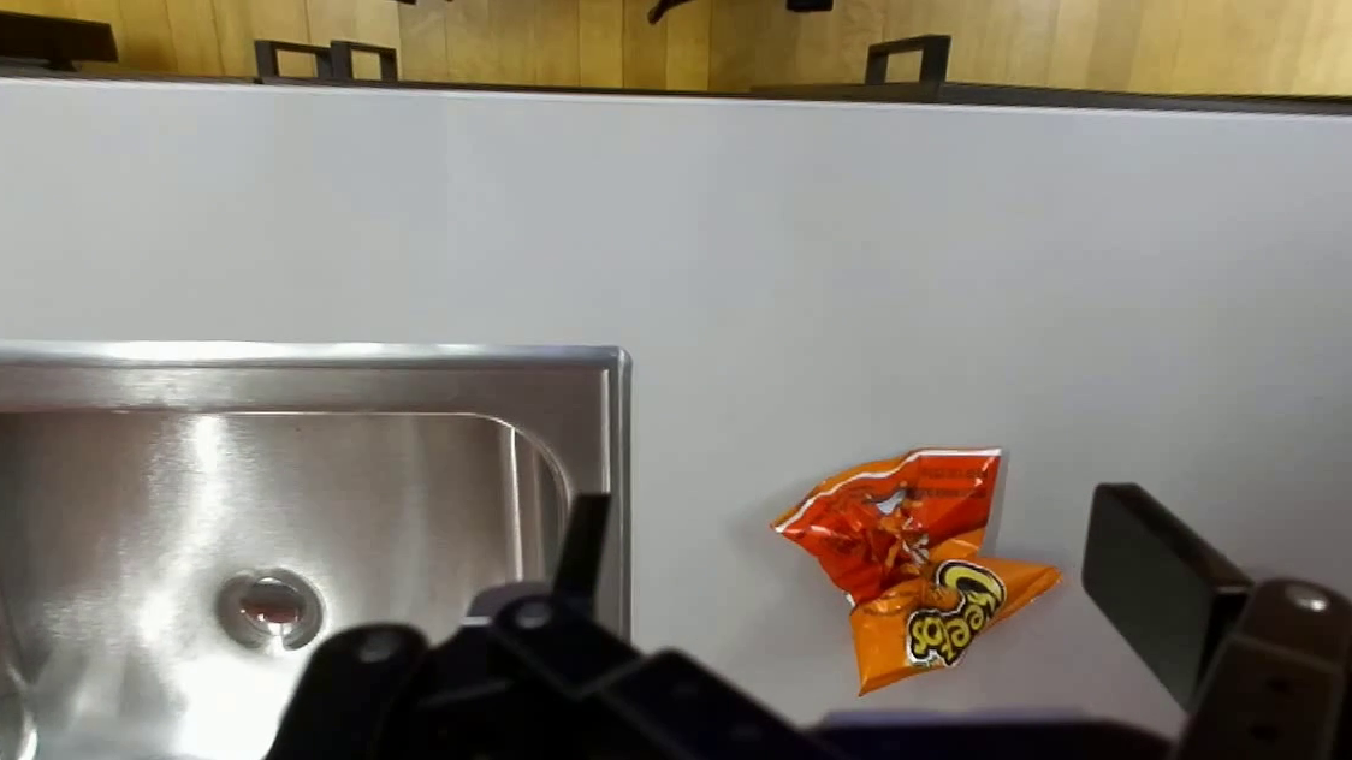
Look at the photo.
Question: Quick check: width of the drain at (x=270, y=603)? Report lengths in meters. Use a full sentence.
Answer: The width across the drain at (x=270, y=603) works out to 0.068 metres.

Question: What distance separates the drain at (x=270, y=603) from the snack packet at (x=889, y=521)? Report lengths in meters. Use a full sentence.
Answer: The drain at (x=270, y=603) and the snack packet at (x=889, y=521) are 0.404 metres apart.

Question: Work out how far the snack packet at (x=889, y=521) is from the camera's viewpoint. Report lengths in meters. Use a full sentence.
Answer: From the look of it, the snack packet at (x=889, y=521) is 0.459 metres from the camera.

